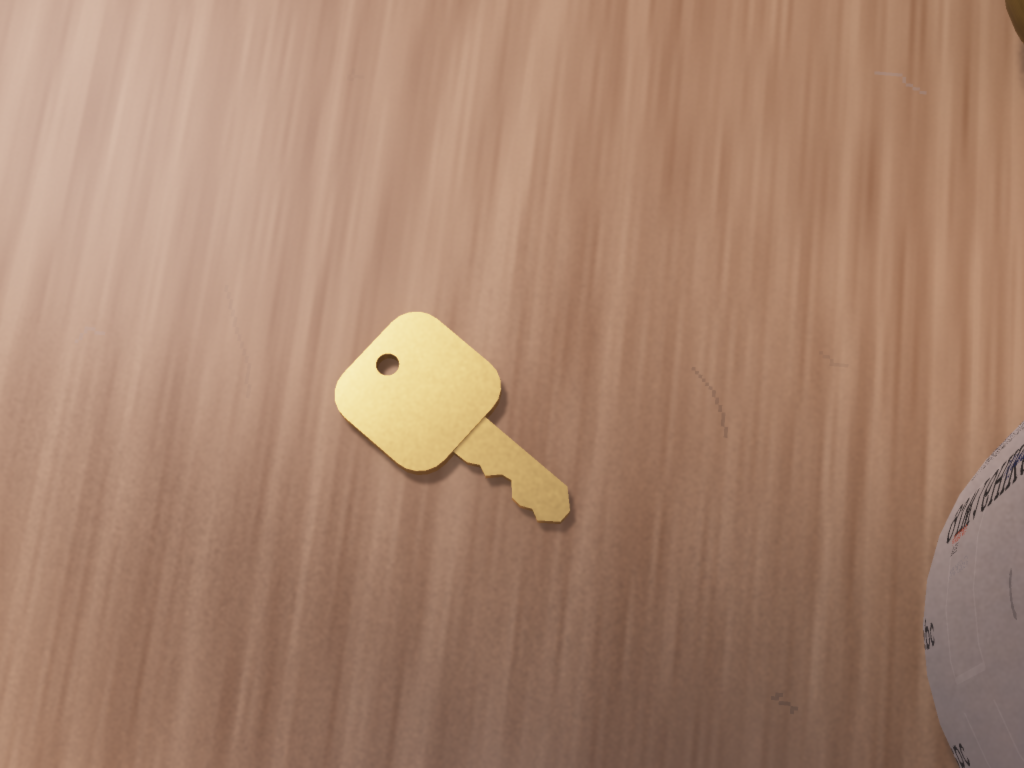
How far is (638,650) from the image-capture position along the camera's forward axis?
263mm

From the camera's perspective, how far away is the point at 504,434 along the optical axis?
0.27 m

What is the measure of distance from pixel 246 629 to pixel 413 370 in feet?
0.17

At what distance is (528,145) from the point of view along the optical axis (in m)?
0.29

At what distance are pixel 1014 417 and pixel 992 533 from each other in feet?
0.20

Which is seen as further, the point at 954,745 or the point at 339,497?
the point at 339,497

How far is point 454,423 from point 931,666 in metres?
0.09

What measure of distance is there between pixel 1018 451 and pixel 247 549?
4.90 inches

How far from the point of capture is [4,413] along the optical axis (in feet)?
0.92

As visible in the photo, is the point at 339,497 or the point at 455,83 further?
the point at 455,83

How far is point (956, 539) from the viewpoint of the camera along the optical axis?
0.799 ft

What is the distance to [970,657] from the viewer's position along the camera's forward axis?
22.8 centimetres

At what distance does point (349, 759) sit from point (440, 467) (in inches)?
1.96

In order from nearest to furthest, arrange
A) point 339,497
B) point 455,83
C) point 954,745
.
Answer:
point 954,745, point 339,497, point 455,83

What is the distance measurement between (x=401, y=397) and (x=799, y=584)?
7.3cm

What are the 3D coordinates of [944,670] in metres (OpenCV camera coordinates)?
(0.065, 0.043, 0.243)

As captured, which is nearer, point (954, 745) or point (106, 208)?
point (954, 745)

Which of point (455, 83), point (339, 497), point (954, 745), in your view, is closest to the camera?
point (954, 745)

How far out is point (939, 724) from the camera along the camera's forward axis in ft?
0.85

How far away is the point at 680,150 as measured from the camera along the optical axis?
289 millimetres

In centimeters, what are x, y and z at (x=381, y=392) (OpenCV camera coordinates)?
(-2.2, 0.1, 27.5)

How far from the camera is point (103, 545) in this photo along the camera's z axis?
271 millimetres

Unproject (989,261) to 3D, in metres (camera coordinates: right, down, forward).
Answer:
(0.082, -0.021, 0.281)
